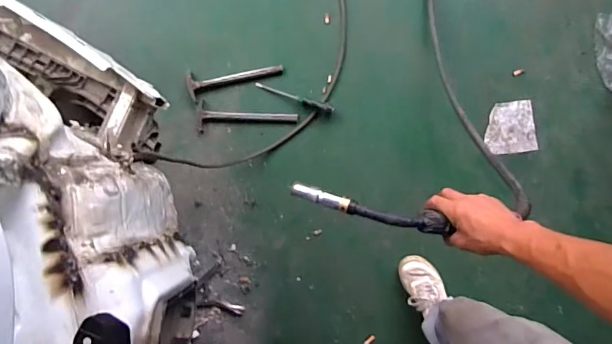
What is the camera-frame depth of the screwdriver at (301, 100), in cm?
127.8
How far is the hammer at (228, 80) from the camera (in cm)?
132.0
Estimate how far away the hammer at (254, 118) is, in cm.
131.5
